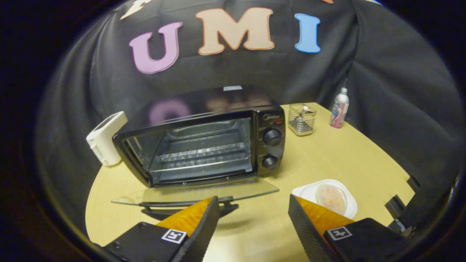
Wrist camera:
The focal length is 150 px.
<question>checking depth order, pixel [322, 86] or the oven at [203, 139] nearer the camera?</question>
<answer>the oven at [203, 139]</answer>
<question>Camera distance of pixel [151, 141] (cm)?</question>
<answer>32.9 centimetres</answer>
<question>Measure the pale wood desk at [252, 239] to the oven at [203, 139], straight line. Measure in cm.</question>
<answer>33.1 centimetres</answer>
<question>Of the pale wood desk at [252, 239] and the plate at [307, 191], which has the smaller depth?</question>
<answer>the pale wood desk</answer>
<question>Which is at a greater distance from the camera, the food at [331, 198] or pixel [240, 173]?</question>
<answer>pixel [240, 173]</answer>
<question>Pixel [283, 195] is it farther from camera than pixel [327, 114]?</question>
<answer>no</answer>
